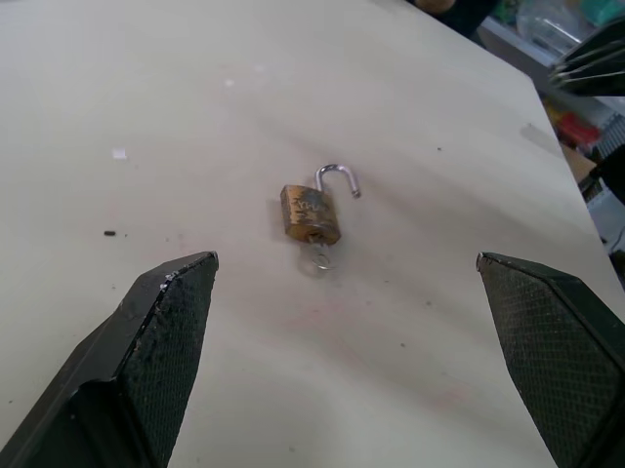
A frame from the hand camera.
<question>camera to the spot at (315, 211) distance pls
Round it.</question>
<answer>6 inches</answer>
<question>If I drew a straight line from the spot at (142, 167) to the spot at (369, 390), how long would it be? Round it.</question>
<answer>5 inches</answer>
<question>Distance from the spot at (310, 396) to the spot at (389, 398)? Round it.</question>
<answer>1 inch</answer>
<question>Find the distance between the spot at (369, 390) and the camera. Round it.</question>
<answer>5 inches</answer>
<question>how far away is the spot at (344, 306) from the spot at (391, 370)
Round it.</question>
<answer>1 inch</answer>
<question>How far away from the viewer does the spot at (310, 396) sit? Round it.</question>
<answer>4 inches</answer>
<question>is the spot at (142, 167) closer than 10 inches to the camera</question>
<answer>yes</answer>
